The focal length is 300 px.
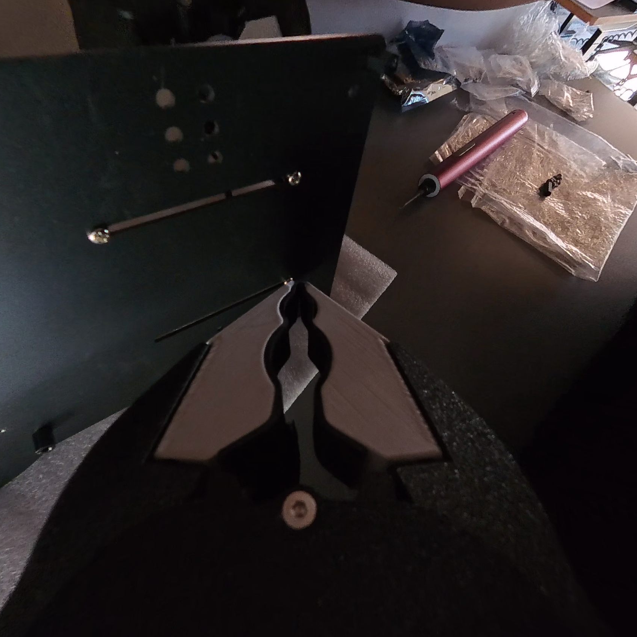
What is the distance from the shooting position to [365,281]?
0.210 metres

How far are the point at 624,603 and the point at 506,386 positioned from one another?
0.102 meters

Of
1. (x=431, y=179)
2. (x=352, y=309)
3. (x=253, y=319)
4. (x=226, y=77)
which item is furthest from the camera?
(x=431, y=179)

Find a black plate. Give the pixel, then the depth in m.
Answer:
(138, 185), 0.077 m

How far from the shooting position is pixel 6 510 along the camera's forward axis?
0.406 ft

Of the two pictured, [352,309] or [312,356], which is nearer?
[312,356]

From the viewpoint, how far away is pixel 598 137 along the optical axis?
328 millimetres

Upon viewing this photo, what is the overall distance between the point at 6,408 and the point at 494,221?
322 millimetres

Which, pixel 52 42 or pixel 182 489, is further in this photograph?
pixel 52 42

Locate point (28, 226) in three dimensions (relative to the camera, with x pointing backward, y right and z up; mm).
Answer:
(-69, -69, 22)

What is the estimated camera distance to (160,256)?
9.7 cm

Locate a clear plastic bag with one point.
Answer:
(569,217)

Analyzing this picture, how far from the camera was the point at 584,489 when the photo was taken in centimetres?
17.9

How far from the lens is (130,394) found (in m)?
0.141

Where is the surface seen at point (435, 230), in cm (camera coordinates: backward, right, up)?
(-24.5, 9.2, 7.0)

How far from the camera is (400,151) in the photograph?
0.914 feet

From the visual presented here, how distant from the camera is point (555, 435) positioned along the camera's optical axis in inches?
7.56

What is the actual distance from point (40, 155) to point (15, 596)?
79 millimetres

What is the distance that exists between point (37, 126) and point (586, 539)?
0.270 meters

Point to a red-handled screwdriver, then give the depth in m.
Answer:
(478, 155), 0.269 m
